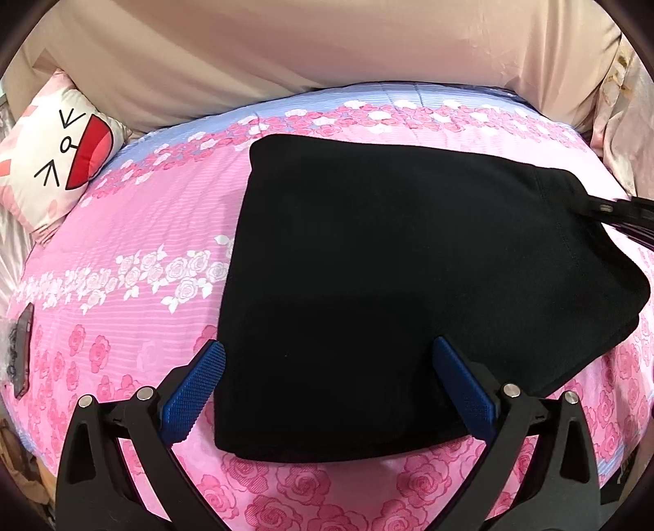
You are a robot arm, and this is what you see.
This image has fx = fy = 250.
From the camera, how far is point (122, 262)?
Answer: 19.8 centimeters.
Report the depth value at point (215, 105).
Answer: 38.7 centimeters.
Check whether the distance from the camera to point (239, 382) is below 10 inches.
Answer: Yes.
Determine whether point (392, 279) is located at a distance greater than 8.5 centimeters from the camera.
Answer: Yes.
